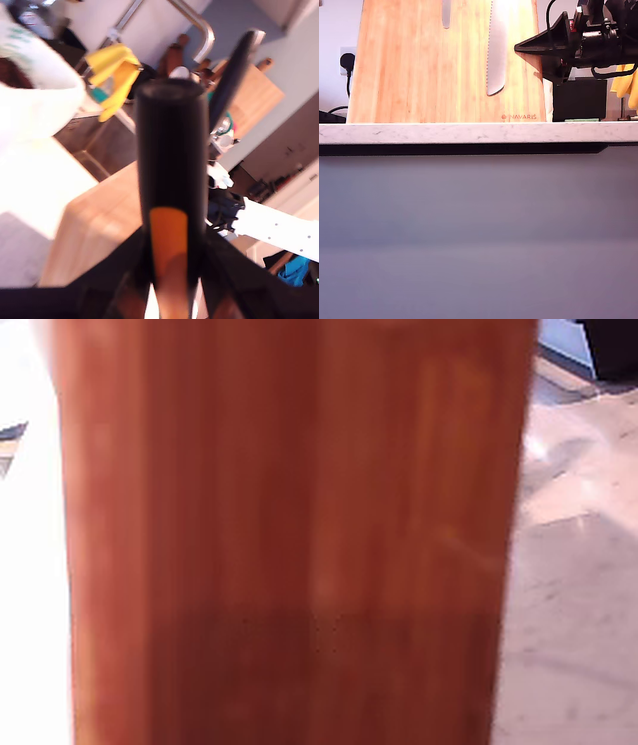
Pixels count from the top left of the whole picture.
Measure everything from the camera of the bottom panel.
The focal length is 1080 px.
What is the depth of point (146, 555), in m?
0.09
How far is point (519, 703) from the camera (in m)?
0.37
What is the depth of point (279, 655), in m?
0.09
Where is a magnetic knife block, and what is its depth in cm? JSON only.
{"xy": [289, 593], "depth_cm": 9.0}
